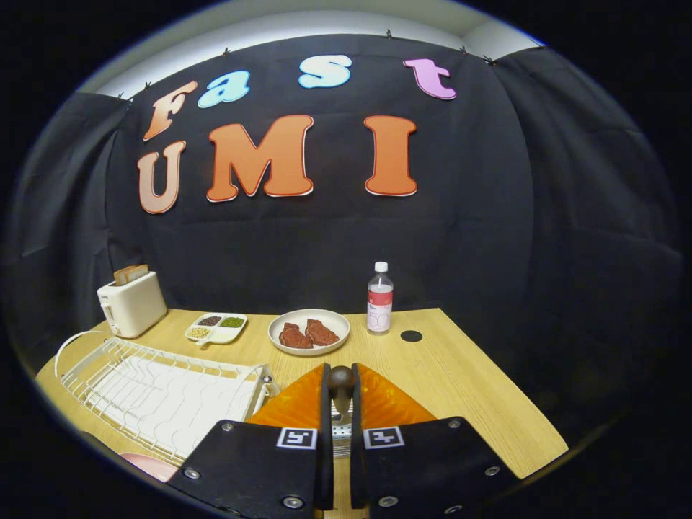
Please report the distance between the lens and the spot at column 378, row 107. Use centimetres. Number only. 58.1
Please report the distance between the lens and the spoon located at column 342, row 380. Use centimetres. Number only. 10.9
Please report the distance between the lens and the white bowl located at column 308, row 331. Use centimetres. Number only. 50.9
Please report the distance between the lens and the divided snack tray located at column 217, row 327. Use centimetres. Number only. 50.5
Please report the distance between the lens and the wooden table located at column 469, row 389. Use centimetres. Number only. 29.8
